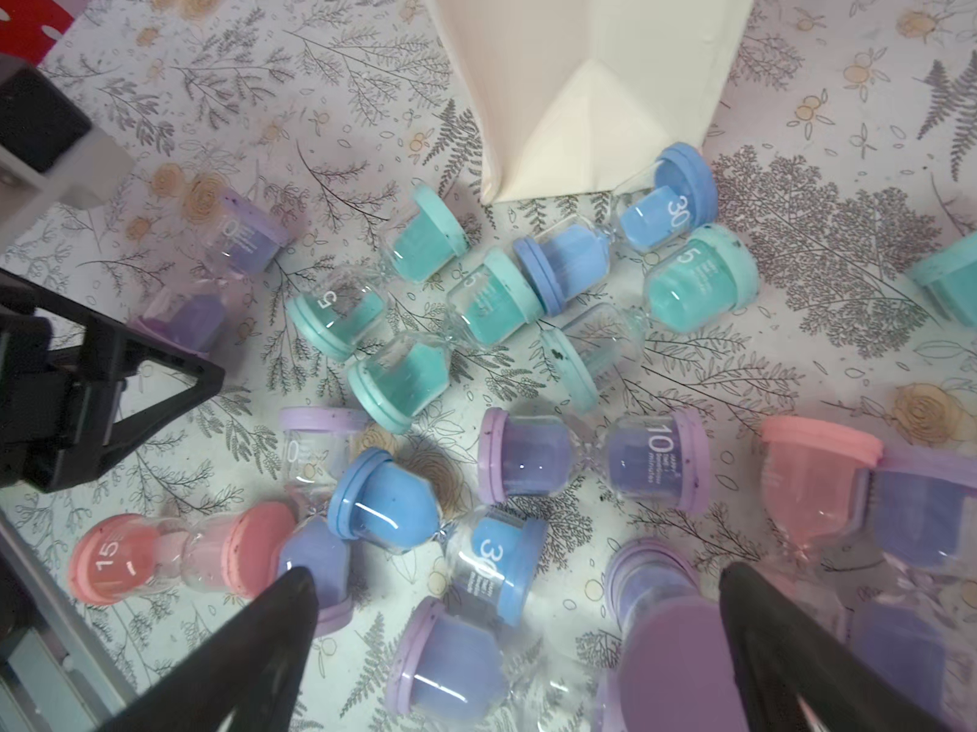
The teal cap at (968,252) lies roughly 9.1 inches from the fingertips.
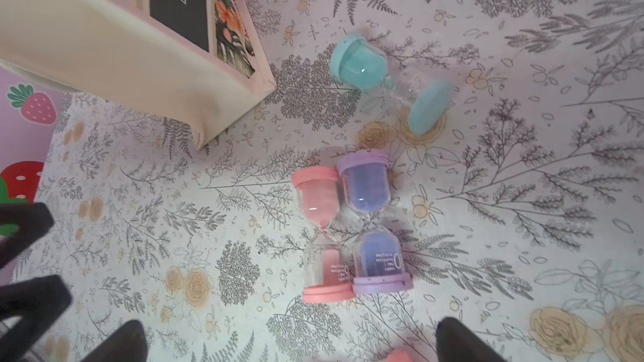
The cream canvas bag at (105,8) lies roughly 9.8 inches from the fingertips.
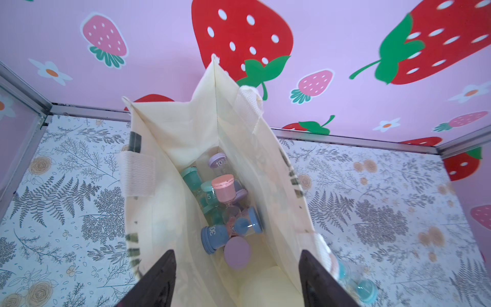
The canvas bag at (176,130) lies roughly 6.5 inches from the fingertips.
